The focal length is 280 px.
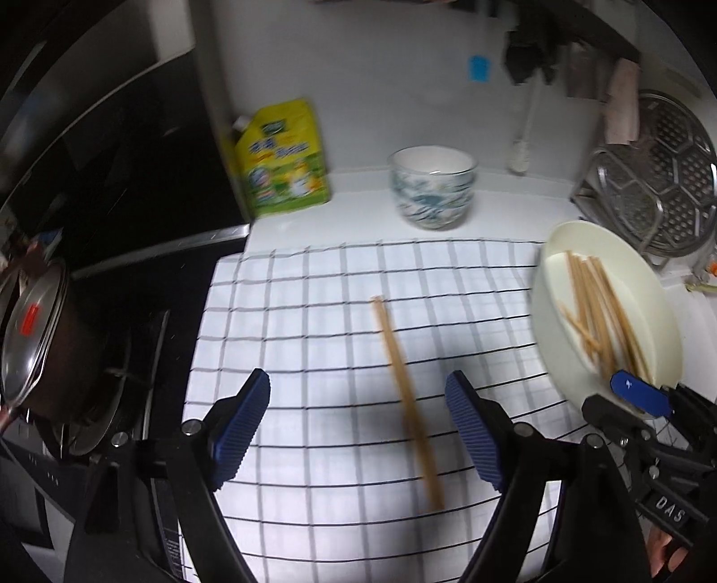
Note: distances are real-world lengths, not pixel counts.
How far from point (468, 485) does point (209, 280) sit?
405 millimetres

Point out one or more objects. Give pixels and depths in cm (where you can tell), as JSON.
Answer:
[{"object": "blue-patterned bowl", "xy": [433, 186], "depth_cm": 30.5}, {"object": "lidded pot", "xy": [32, 337]}, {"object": "metal dish rack", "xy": [663, 180]}, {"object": "yellow-green pouch", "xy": [282, 157], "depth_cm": 36.8}, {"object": "cream plate", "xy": [645, 323]}, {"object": "white checked cloth", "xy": [314, 314], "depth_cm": 30.9}]

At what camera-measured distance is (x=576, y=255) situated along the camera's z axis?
32.4cm

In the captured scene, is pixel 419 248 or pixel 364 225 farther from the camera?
pixel 364 225

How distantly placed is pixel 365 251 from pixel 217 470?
31.2 centimetres

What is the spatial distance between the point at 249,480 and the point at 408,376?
0.626 ft

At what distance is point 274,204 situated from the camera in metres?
0.412

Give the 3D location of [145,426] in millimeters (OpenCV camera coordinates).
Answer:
(-253, 149, 228)

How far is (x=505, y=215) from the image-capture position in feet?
1.362

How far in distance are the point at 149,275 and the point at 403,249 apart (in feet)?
1.357

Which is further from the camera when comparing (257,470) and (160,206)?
(160,206)

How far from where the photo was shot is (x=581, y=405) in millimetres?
204

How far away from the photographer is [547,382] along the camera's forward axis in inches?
9.84

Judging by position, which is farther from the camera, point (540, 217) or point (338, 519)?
point (540, 217)

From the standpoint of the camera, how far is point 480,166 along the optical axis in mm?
423

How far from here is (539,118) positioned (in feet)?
1.069

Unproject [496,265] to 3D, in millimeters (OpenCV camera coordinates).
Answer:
(192, -48, 343)

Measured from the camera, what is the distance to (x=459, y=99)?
0.321 m
